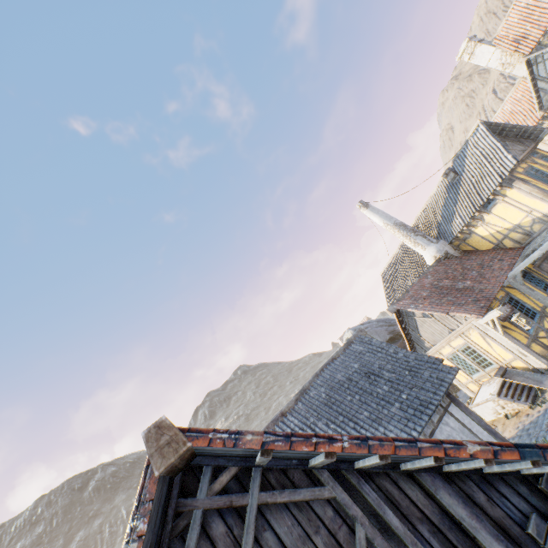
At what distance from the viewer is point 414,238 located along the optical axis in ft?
57.6

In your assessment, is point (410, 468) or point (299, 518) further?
point (410, 468)

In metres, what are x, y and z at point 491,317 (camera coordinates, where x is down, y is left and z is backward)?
(1.69, -8.48, -10.70)

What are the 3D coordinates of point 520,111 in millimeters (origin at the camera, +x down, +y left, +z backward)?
(-12519, -18994, -21141)

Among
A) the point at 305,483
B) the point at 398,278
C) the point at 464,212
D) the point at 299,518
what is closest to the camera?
the point at 299,518

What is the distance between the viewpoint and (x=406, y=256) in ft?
71.1

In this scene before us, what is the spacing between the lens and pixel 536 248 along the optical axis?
1410cm

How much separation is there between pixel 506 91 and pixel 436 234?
8741 cm

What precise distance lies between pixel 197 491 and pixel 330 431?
695 cm

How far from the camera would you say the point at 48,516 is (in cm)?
7081

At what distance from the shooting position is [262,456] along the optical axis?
214 centimetres

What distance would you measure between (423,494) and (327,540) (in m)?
1.02

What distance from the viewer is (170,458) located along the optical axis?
2.01 meters

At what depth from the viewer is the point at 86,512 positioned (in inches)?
2776

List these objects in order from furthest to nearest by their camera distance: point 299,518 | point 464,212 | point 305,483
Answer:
point 464,212
point 305,483
point 299,518

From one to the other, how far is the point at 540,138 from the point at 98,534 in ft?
330

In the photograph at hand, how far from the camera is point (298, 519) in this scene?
94.6 inches

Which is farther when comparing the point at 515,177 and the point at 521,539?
the point at 515,177

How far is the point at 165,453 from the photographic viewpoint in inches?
79.9

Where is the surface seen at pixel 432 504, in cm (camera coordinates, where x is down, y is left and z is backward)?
(217, -149, -258)

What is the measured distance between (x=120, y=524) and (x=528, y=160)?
9580cm

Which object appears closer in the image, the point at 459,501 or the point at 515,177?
the point at 459,501

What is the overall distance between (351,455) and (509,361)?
42.5 ft
